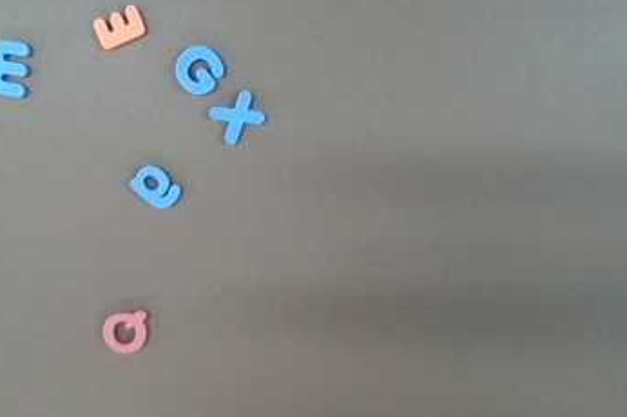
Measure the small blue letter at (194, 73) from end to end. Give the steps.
Actual span ≈ 3.2 cm
Edges: (182, 86), (215, 53)
Span in pixels = sqrt((215 - 182)^2 + (86 - 53)^2) = 47 px
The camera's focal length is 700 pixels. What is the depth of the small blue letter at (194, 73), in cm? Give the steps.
Distance = focal length * actual span / span in pixels = 700 * 3.2 / 47 = 47.7 cm
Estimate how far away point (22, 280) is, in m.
0.533
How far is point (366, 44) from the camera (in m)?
0.481
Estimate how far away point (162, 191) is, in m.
0.506
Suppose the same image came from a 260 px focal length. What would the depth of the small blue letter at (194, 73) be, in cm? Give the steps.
Distance = focal length * actual span / span in pixels = 260 * 3.2 / 47 = 17.7 cm
